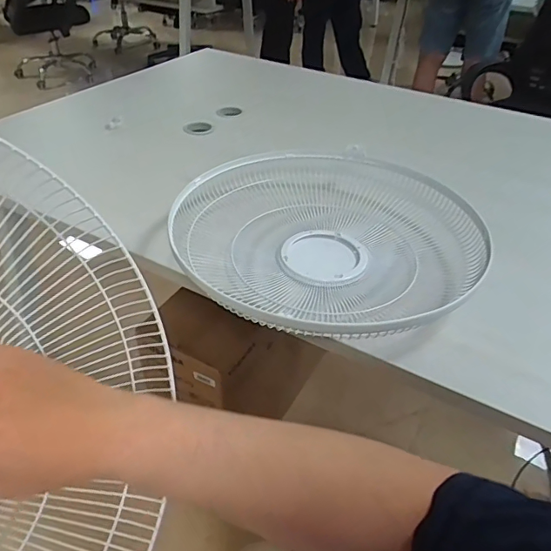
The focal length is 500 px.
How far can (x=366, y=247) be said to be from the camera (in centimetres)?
77.8

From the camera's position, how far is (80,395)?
33.1cm

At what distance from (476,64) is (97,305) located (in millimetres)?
2204

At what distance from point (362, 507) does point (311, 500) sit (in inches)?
1.46

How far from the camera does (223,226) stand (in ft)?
2.489

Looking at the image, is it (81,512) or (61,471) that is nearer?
(61,471)

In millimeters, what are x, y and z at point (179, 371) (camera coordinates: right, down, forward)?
(-189, 189, 977)

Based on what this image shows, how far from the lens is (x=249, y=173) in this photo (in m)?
0.840

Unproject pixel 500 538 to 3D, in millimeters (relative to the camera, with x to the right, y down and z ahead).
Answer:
(147, 172, 322)

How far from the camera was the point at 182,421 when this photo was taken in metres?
0.341

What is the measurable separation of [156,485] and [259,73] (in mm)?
1061

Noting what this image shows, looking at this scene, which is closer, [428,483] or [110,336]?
[428,483]

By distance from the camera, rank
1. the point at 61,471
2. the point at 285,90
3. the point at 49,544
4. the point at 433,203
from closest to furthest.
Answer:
1. the point at 61,471
2. the point at 49,544
3. the point at 433,203
4. the point at 285,90

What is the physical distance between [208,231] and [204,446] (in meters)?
0.445

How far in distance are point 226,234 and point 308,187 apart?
20.2 centimetres

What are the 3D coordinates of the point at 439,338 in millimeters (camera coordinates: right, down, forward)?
(217, 83, 658)

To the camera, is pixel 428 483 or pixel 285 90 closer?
pixel 428 483

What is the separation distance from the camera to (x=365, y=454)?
36.6 cm

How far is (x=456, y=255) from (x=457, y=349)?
14.7 cm

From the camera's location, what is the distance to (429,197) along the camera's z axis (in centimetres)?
80.3

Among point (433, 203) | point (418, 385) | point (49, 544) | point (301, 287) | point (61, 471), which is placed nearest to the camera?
point (61, 471)

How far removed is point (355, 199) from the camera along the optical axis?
0.874 meters

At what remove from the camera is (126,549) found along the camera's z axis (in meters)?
0.419
